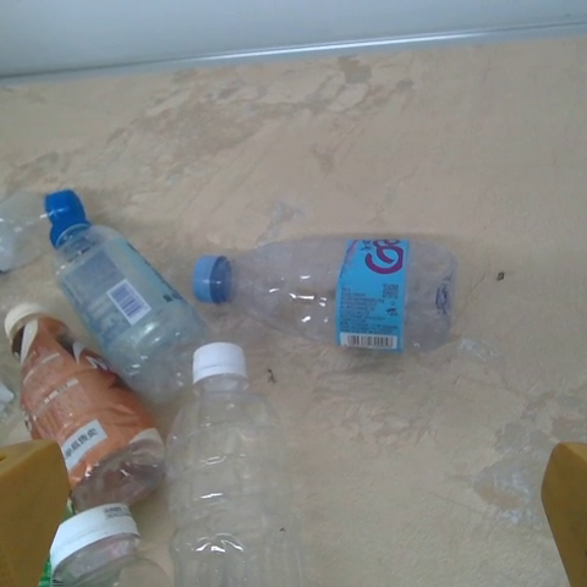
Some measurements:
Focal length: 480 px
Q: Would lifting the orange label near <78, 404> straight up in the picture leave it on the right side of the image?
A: no
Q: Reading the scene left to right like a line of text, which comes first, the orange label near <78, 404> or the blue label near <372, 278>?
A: the orange label
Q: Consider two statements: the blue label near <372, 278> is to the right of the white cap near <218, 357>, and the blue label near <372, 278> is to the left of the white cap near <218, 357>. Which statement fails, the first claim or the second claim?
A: the second claim
